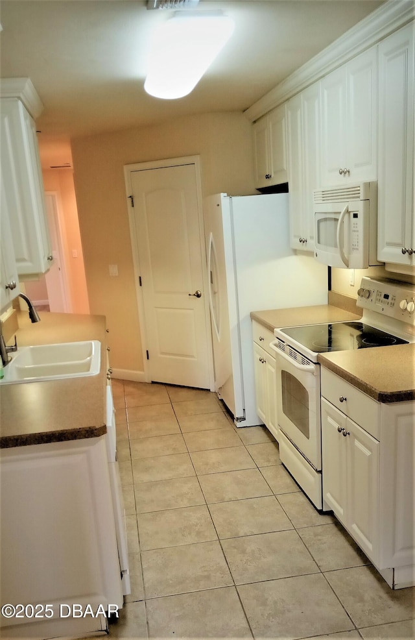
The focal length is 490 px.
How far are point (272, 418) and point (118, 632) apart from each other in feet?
5.54

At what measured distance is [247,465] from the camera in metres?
3.11

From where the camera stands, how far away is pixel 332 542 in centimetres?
235

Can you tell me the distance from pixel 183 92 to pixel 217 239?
1.09m

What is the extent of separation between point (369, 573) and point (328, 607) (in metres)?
0.28

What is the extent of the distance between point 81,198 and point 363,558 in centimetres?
391

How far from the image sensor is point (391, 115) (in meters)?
2.15

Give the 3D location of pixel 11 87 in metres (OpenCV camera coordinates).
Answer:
(-1.04, -1.23, 2.62)

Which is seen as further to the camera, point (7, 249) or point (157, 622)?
point (7, 249)

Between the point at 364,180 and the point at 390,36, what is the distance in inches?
24.1

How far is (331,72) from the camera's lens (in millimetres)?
2621

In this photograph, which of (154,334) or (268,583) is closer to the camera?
(268,583)

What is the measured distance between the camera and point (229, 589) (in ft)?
6.88

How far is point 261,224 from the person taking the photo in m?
3.47

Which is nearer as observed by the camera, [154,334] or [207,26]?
[207,26]

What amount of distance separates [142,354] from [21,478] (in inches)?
121

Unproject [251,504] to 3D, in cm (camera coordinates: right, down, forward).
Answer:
(24, 101, 269)

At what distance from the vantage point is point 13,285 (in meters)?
2.44

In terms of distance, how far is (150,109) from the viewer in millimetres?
3582

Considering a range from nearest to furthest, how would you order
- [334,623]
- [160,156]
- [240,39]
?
[334,623]
[240,39]
[160,156]

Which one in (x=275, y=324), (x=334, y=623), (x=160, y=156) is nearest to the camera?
(x=334, y=623)

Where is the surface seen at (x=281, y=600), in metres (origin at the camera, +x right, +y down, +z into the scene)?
(0.30, 1.14, 2.02)

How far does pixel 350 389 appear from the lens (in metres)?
2.09
